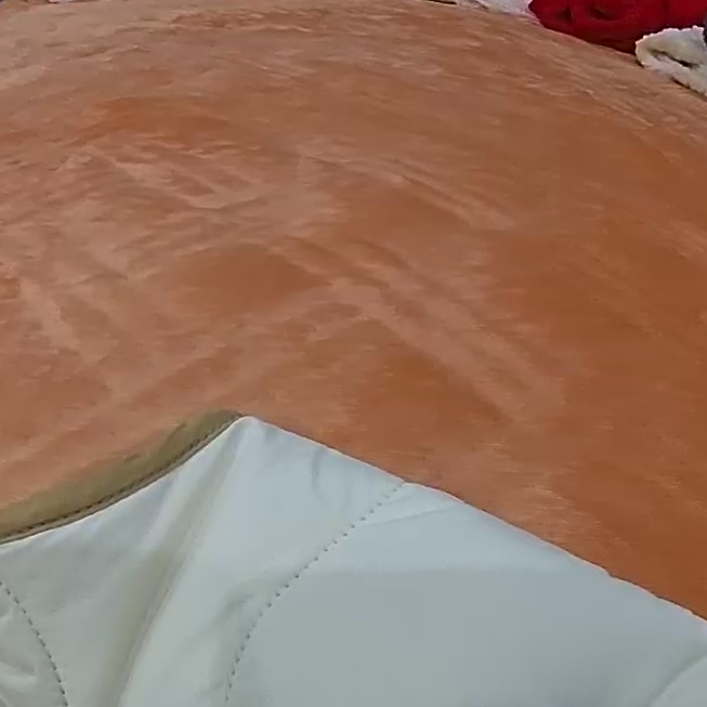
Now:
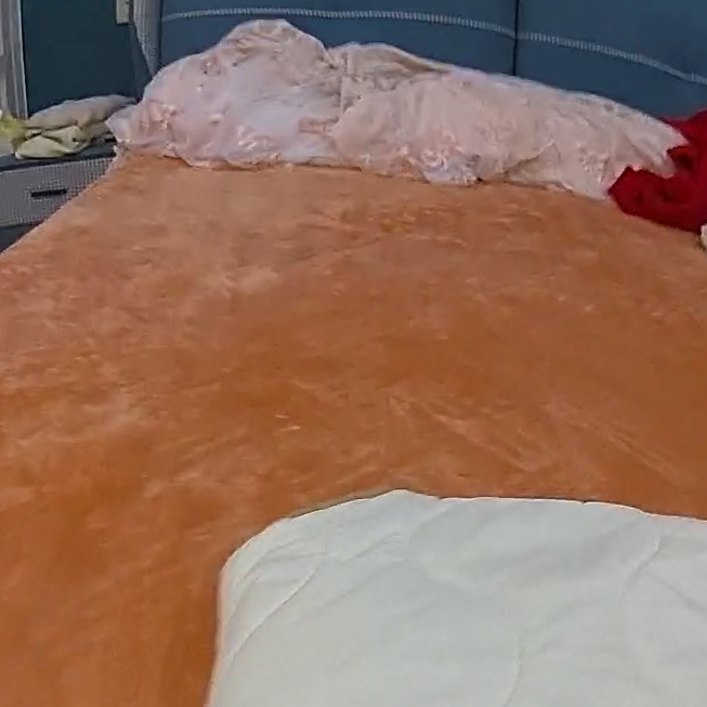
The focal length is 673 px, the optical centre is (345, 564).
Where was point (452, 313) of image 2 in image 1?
[232, 77]
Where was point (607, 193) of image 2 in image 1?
[528, 9]
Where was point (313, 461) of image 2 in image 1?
out of view
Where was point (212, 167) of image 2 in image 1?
[71, 0]
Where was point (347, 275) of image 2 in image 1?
[127, 59]
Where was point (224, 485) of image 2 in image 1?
out of view
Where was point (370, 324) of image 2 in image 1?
[113, 94]
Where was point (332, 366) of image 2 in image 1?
[29, 137]
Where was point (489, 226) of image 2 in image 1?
[352, 19]
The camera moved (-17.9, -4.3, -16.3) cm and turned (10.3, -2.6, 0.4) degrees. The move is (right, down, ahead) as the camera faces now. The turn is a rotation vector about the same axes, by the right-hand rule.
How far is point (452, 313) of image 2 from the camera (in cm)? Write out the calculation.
Same point in image 1: (232, 77)
Lens distortion: too large to triangulate
Estimated depth ~ 64.5 cm
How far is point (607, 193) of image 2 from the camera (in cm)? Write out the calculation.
Same point in image 1: (528, 9)
Lens distortion: too large to triangulate
Estimated depth ~ 112.0 cm
